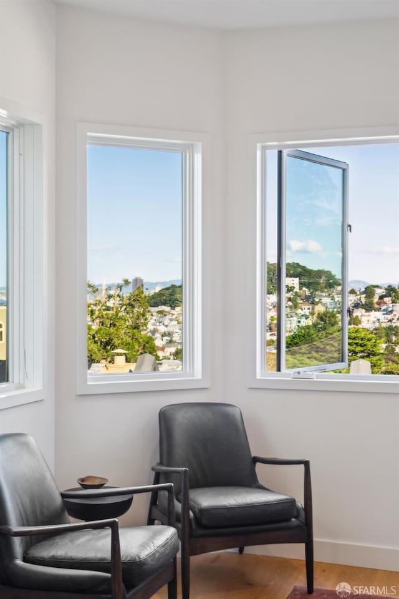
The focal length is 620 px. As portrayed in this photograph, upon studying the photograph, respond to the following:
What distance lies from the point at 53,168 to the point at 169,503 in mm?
1838

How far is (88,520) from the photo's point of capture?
2.99m

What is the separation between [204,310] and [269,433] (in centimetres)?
81

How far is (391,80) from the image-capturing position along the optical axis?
345 cm

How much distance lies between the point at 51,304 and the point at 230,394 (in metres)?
1.17

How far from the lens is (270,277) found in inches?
148

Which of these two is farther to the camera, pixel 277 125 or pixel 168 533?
pixel 277 125

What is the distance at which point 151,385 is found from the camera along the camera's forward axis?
354 cm

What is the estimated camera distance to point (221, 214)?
12.1 feet

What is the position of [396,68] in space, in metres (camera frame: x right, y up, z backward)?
(1.09, 1.28, -3.44)

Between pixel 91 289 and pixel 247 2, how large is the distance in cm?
177

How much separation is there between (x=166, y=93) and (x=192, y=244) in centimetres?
88

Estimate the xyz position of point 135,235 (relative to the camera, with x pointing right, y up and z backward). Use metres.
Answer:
(-0.38, 0.38, -3.69)

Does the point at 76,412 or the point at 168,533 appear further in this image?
the point at 76,412

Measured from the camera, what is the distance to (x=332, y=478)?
3494 mm

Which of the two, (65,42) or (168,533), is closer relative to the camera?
(168,533)

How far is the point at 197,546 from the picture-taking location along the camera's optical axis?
2.88 meters

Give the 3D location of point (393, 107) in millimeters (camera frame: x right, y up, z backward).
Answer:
(1073, 1063, -3443)

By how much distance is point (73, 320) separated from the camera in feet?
11.2

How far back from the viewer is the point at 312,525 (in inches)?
128

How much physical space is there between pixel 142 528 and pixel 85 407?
1.04 m
